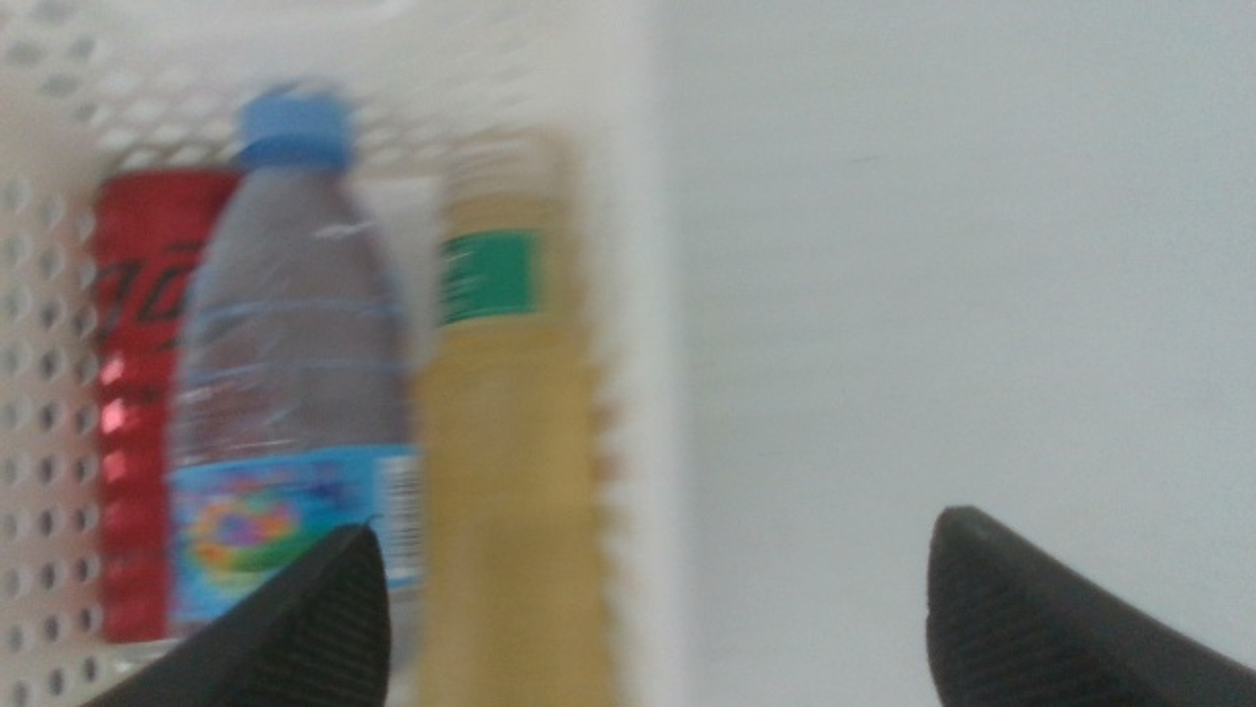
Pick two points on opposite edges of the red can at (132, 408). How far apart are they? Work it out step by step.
True size ≈ 13.9 cm
Endpoints: (102, 598), (172, 169)
Apparent size = √((172 − 102)² + (598 − 169)²) = 435 px
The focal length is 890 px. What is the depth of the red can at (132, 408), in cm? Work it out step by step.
Depth = focal length × true size ÷ apparent size = 890 × 13.9 ÷ 435 = 28.4 cm
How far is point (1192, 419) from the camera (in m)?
0.350
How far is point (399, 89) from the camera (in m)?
0.269
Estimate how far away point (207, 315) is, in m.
0.252
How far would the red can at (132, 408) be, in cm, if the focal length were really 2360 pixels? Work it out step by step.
Depth = focal length × true size ÷ apparent size = 2360 × 13.9 ÷ 435 = 75.4 cm
